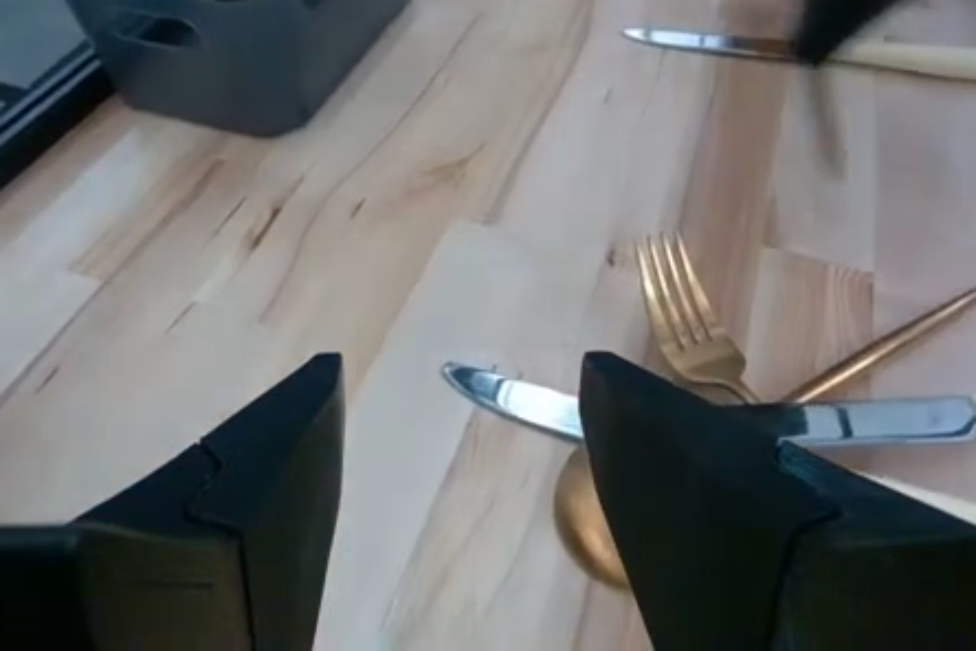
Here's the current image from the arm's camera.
To bring the fingertips to the knife at 867,423, the gripper must move 14.1cm to the right, 7.1cm down and 10.0cm forward.
